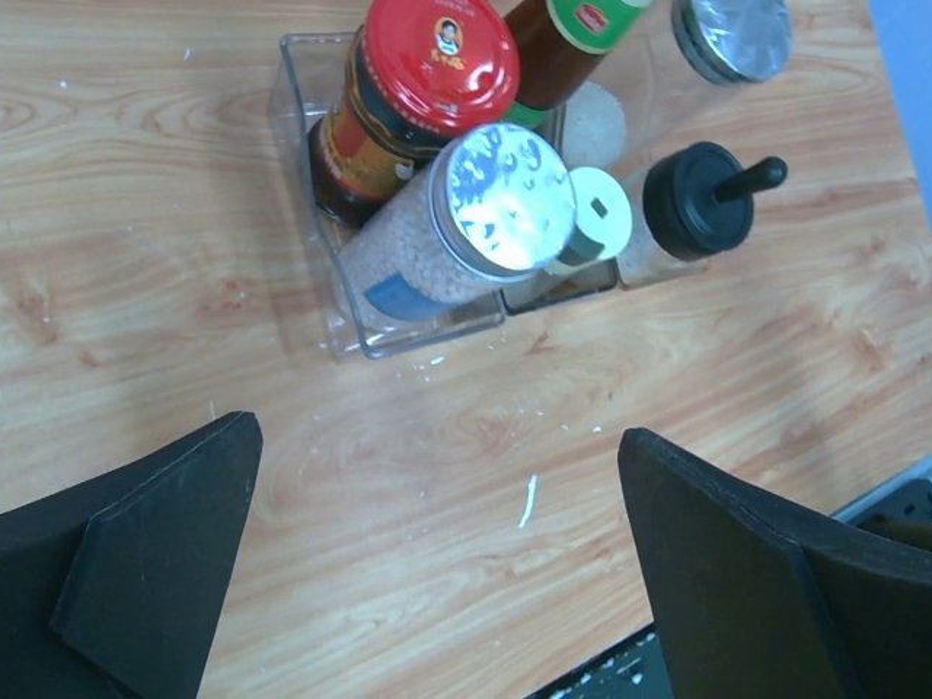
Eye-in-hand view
The bottle at (567, 29) lies ahead of the gripper tips, along the gripper axis, by 21.5 centimetres.
The silver-capped jar at (472, 226) is located 9.9 centimetres from the end effector's fingertips.
With respect to the fingers, the bottle at (567, 29) is located on the right.
